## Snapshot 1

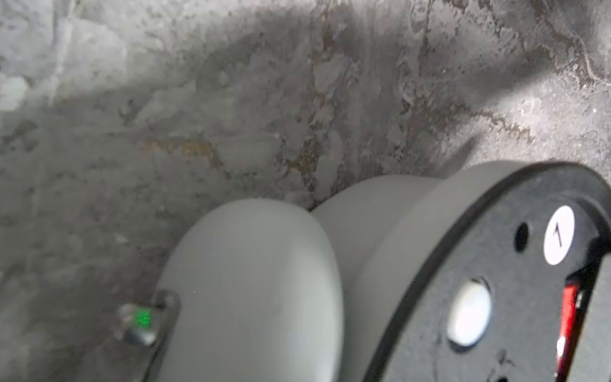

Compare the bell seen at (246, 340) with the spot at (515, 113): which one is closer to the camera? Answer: Pretty sure it's the bell seen at (246, 340).
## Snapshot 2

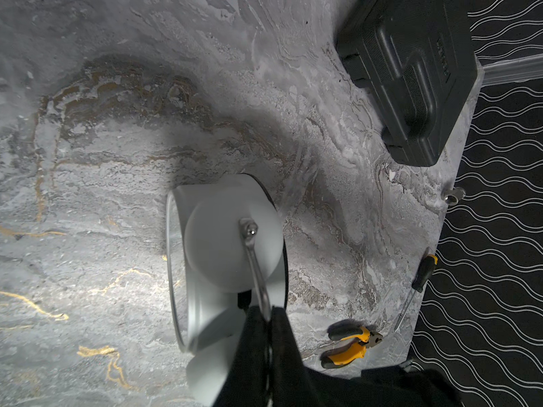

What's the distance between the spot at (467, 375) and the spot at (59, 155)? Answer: 0.824 meters
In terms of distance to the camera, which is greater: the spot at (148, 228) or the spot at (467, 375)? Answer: The spot at (467, 375) sits farther back.
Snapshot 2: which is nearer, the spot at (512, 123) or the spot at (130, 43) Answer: The spot at (130, 43) is closest.
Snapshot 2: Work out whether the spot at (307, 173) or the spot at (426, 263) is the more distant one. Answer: The spot at (426, 263), by depth.
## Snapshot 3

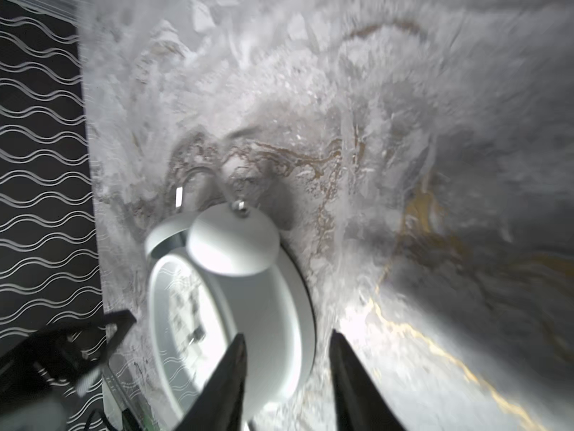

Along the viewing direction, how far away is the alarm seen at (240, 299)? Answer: I'd estimate 0.126 meters.
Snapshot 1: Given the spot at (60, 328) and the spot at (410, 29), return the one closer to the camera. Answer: It's the spot at (60, 328).
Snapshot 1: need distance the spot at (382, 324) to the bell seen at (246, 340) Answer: Somewhere around 0.021 meters.
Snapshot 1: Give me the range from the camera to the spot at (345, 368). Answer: I'd estimate 0.069 meters.
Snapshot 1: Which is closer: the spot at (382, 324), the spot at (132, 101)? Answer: The spot at (382, 324) sits closer.
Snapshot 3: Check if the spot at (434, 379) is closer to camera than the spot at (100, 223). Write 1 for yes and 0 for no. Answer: 1
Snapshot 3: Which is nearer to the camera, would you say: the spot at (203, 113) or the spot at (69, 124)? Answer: The spot at (203, 113), by the look of it.
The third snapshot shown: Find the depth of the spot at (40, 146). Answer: That's 0.504 meters.
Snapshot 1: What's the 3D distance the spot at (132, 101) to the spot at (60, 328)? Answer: I get 0.043 meters.
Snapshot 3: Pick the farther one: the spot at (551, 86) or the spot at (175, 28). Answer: The spot at (175, 28), by depth.
